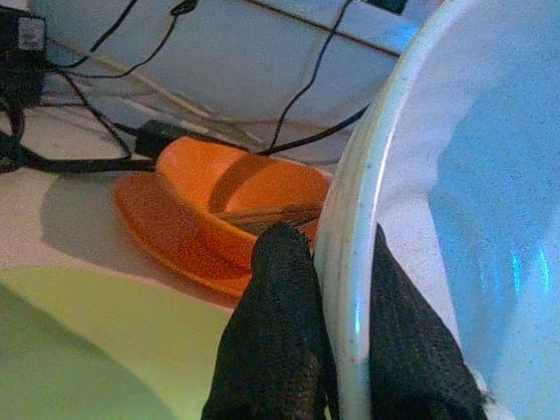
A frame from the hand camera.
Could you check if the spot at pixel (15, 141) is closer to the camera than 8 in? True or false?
false
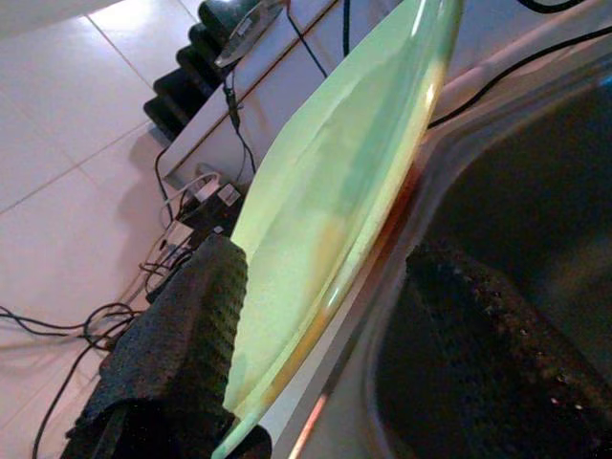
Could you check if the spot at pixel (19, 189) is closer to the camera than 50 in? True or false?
true
